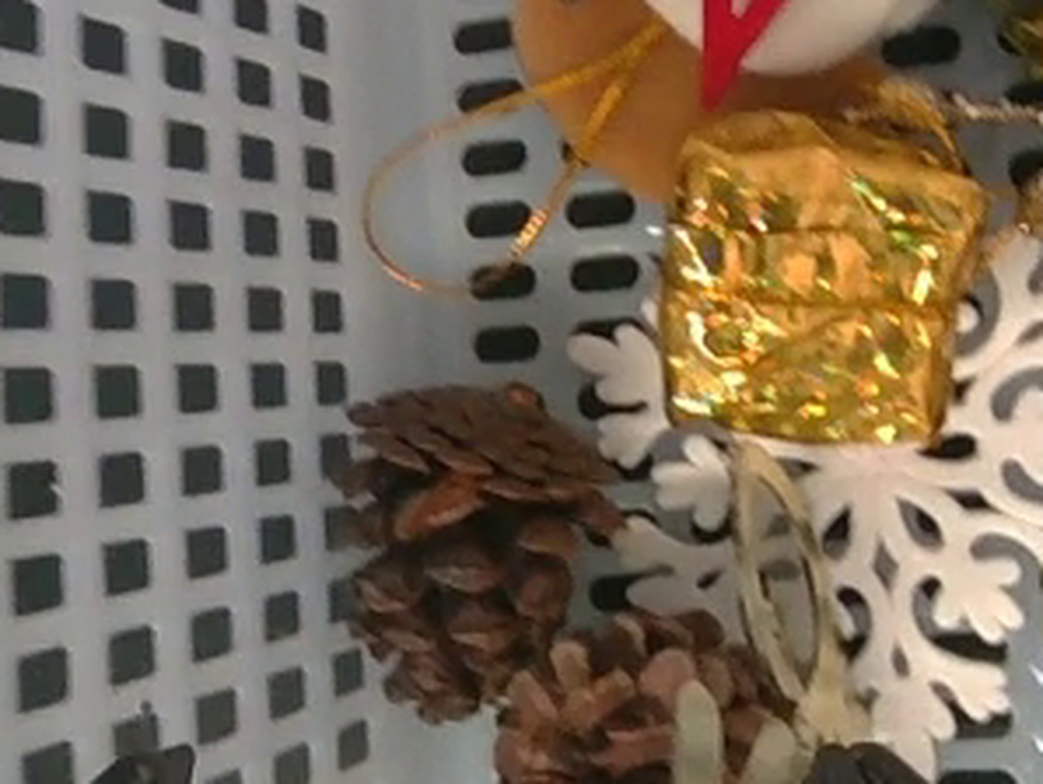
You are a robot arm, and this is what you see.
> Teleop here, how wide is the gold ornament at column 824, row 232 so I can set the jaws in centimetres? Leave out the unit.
3.4
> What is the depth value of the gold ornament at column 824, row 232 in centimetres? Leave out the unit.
15.7
